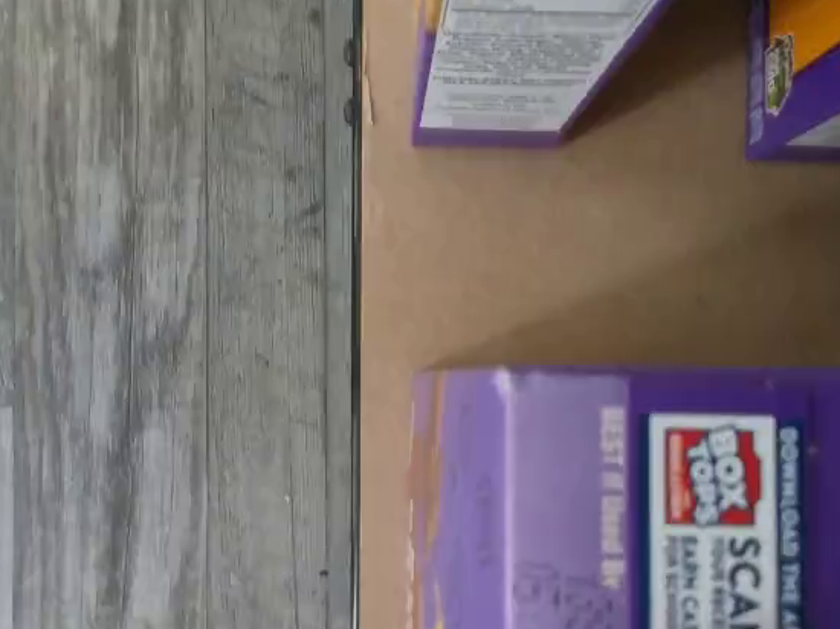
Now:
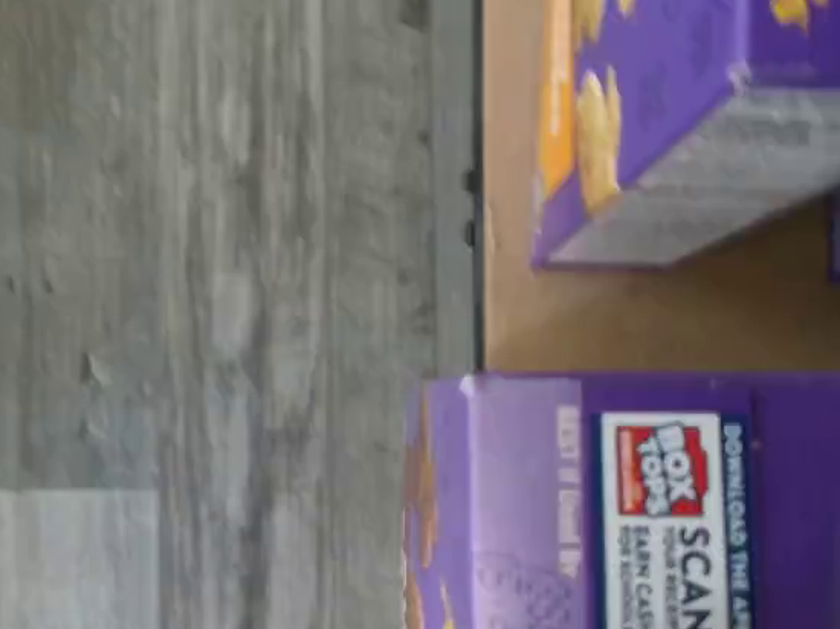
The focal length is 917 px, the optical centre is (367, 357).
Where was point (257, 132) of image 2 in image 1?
[126, 9]
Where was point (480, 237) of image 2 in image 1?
[358, 110]
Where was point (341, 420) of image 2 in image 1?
[219, 331]
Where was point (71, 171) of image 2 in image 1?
out of view
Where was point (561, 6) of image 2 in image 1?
out of view
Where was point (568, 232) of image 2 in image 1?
[423, 65]
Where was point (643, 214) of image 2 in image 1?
[488, 15]
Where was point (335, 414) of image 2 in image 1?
[213, 324]
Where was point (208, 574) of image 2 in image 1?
[70, 500]
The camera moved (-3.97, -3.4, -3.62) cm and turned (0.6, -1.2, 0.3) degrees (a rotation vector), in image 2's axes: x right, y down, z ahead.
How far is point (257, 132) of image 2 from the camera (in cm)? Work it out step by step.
Same point in image 1: (126, 9)
Lens distortion: small
Without the rotation = (126, 9) rotated by (-0.6, 1.2, -0.3) degrees = (146, 23)
Shift in x = 146 - 257 = -111 px
Pixels from centre = 146 - 367 = -221 px
Depth = (focal length × move right - pixels from centre × move ahead) / shift = (917 × (-3.97) - (-221) × (-3.62)) / (-111) = (-3640.49 - 800.02) / (-111) = -4440.51 / (-111) = 40.0 cm
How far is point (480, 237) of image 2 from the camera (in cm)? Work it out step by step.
Same point in image 1: (358, 110)
Lens distortion: small
Without the rotation = (358, 110) rotated by (-0.6, 1.2, -0.3) degrees = (376, 120)
Shift in y = 120 - 237 = -117 px
Pixels from centre = 120 - 357 = -237 px
Depth = (focal length × move down - pixels from centre × move ahead) / shift = (917 × (-3.4) - (-237) × (-3.62)) / (-117) = (-3117.8 - 857.94) / (-117) = -3975.74 / (-117) = 34.0 cm
